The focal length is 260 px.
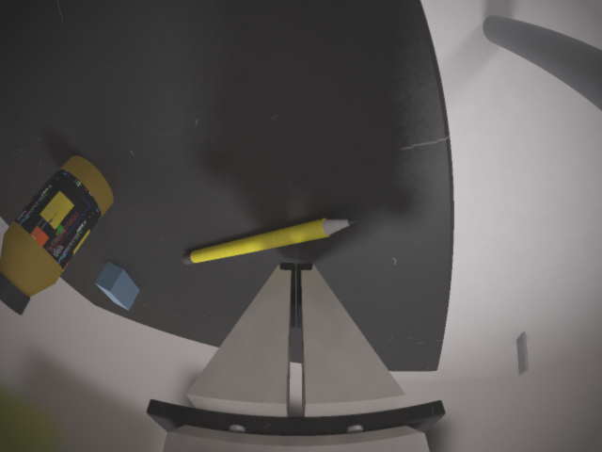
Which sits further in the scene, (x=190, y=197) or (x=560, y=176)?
(x=560, y=176)

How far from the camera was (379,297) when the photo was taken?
6.39 inches

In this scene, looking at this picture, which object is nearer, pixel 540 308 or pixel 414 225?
pixel 414 225

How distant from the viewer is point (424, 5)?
480 millimetres

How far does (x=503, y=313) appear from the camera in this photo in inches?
57.50

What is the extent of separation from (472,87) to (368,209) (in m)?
0.814

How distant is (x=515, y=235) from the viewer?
3.147 feet

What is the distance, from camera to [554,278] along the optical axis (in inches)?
42.18

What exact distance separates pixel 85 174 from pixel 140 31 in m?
0.107

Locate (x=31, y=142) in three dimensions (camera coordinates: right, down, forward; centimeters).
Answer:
(-23.0, -7.1, 13.2)

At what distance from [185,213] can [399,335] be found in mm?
195

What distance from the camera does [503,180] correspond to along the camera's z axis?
2.607 ft

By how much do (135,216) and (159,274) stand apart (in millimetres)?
95

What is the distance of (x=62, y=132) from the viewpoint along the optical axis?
11.6 cm

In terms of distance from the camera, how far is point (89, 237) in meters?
0.232

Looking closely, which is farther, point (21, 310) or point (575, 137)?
point (575, 137)

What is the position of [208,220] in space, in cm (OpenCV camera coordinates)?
(-5.3, -0.3, 14.5)
